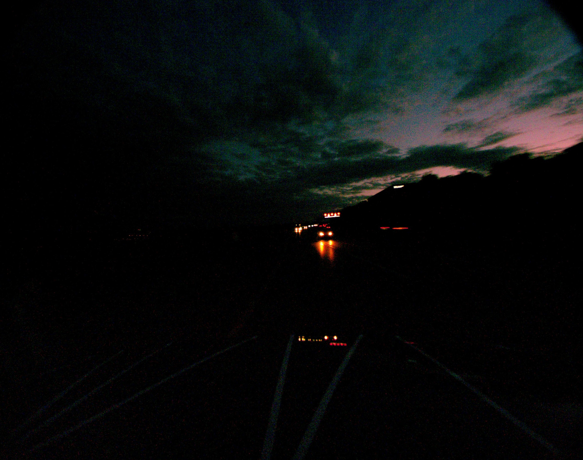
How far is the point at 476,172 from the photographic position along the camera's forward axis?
45.4m

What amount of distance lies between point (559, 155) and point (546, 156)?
2018 millimetres

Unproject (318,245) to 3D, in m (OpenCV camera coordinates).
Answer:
(2.52, 1.28, 20.13)

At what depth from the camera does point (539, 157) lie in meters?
32.0

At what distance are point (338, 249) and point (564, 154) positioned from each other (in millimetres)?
37255

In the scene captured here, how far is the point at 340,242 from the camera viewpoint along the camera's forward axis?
2315cm

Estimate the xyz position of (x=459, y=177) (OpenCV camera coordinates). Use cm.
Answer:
(3899, -1285, 4789)

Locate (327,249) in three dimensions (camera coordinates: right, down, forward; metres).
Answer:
(2.70, 1.34, 15.88)

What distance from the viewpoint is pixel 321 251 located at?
14.6 metres

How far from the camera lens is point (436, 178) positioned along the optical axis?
185 ft

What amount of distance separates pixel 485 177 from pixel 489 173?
5.96m

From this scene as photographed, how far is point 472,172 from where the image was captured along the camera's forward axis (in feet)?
154

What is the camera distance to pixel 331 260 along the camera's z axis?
10595 millimetres

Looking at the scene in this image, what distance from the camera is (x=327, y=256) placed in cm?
1211

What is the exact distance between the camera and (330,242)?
22.9 metres
